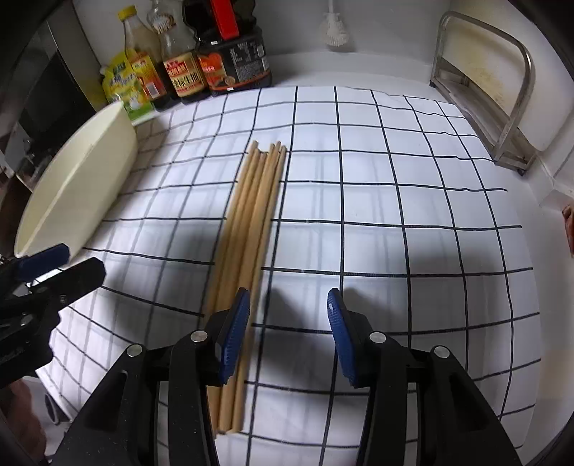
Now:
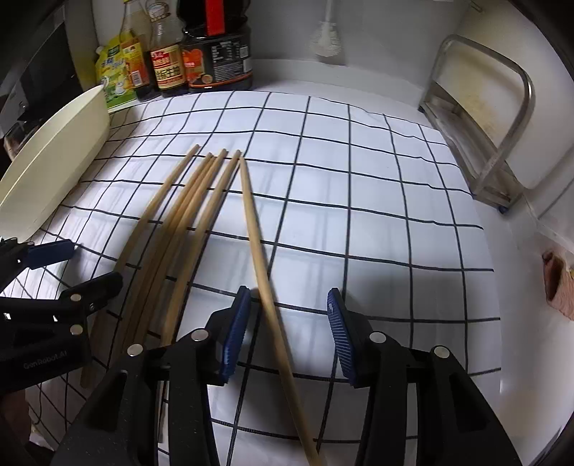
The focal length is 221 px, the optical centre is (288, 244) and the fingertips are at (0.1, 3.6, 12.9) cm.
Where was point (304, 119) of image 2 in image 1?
[336, 108]
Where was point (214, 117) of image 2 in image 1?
[249, 115]
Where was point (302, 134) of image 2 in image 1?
[339, 122]
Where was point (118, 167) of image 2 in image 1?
[161, 175]
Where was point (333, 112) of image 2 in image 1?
[360, 99]
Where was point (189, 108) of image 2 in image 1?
[219, 110]
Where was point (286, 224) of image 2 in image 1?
[347, 205]
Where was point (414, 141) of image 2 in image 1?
[436, 118]
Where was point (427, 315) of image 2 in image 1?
[476, 271]
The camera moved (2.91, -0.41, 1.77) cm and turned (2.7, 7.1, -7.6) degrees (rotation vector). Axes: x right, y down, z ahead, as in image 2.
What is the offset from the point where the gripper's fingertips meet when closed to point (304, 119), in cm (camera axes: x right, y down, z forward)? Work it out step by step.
Match in image 1: (336, 108)
Lens distortion: too large to triangulate
Estimated depth ≈ 20.2 cm
Right of the camera ≈ 1.7 cm
Down from the camera ≈ -13.0 cm
From the fingertips = (right, down, depth) - fingertips = (1.7, -13.0, 20.2) - (0.1, 3.6, 12.9) = (1.6, -16.6, 7.3) cm
Would closing now pinch that exact spot? no
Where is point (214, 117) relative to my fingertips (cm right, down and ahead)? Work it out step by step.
Match in image 1: (249, 115)
Lens distortion: too large to triangulate
Estimated depth ≈ 21.0 cm
Right of the camera ≈ -8.4 cm
Down from the camera ≈ -14.4 cm
From the fingertips = (right, down, depth) - fingertips = (-8.4, -14.4, 21.0) - (0.1, 3.6, 12.9) = (-8.5, -18.0, 8.1) cm
Would closing now pinch that exact spot? no
